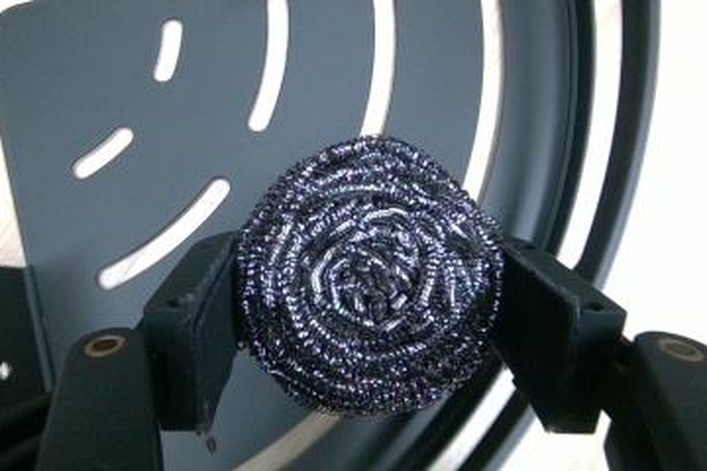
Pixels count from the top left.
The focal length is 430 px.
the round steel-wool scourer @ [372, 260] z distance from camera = 6.9 cm.
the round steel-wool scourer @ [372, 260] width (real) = 4.6 cm.
